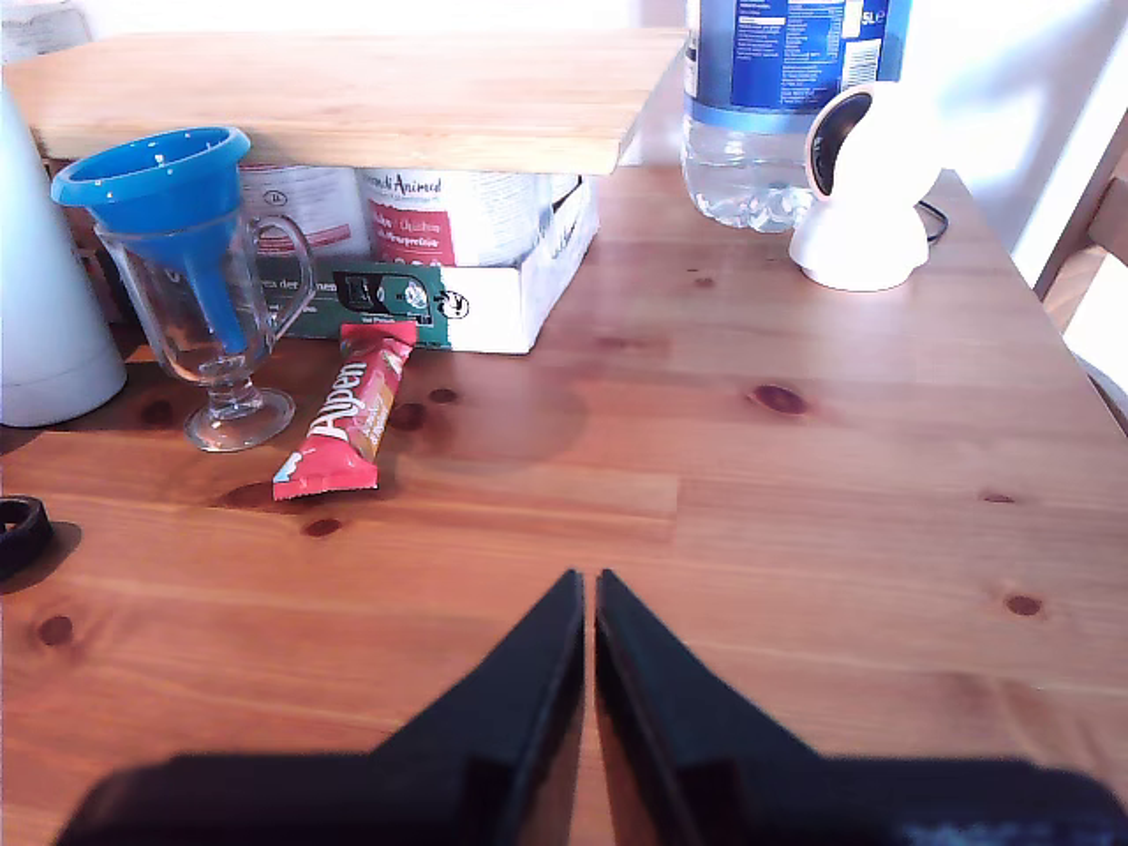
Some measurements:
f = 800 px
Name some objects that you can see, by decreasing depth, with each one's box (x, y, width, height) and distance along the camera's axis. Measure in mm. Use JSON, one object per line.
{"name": "large water bottle", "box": [682, 0, 229, 233], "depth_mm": 539}
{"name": "black round object", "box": [809, 92, 63, 104], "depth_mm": 500}
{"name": "white security camera", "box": [790, 81, 149, 210], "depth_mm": 472}
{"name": "white labeled can", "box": [240, 164, 130, 93], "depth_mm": 471}
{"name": "white labeled can", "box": [360, 169, 190, 97], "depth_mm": 448}
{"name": "white cylindrical bottle", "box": [0, 88, 125, 339], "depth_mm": 426}
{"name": "wooden board", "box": [4, 28, 682, 146], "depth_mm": 406}
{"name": "red snack bar", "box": [273, 321, 145, 180], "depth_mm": 376}
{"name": "clear glass mug", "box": [97, 210, 218, 241], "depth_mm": 370}
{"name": "wooden board", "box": [4, 169, 1124, 677], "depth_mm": 342}
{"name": "black round object", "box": [0, 497, 53, 83], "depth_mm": 339}
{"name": "blue plastic funnel", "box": [51, 127, 199, 227], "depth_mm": 330}

